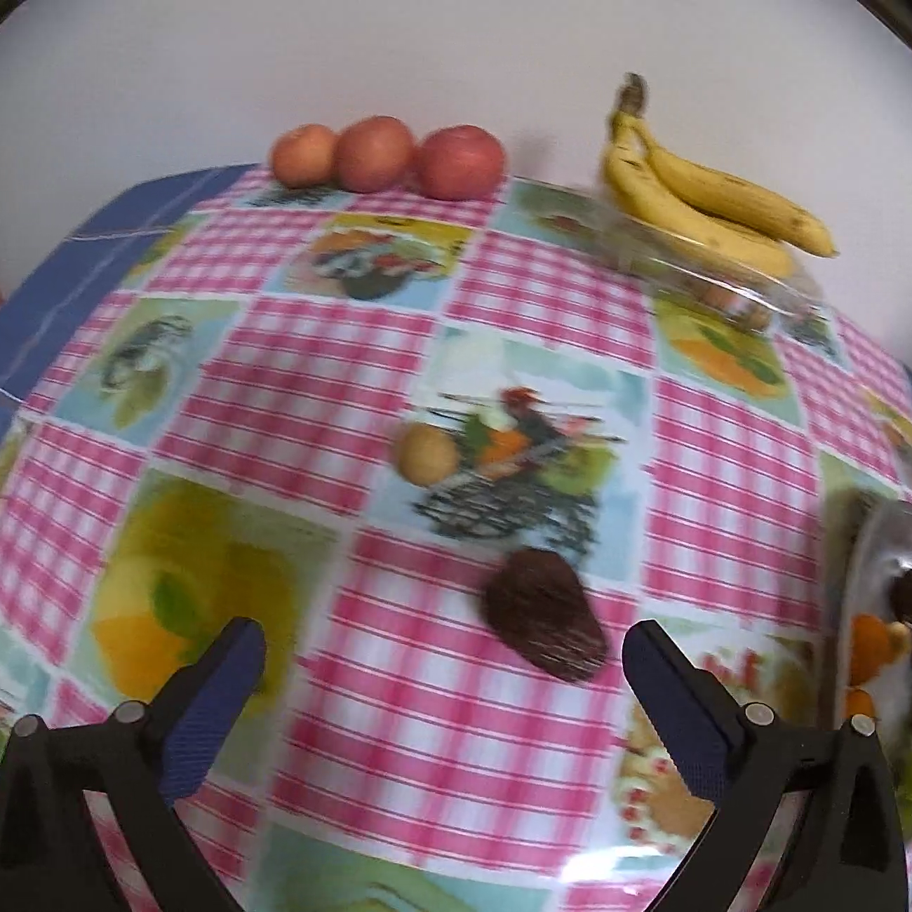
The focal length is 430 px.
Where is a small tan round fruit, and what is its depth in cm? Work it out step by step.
Pixel: (426, 454)
Endpoints: (392, 447), (457, 464)
Apparent span = √((457 - 392)² + (464 - 447)²) = 67 px
Actual span ≈ 2.8 cm
Depth = focal length × actual span / apparent span = 430 × 2.8 / 67 = 18.0 cm
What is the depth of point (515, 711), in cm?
14.7
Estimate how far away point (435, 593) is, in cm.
16.7
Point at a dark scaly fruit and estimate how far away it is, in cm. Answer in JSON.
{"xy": [544, 614], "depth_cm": 13.6}
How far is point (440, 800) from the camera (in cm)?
13.0
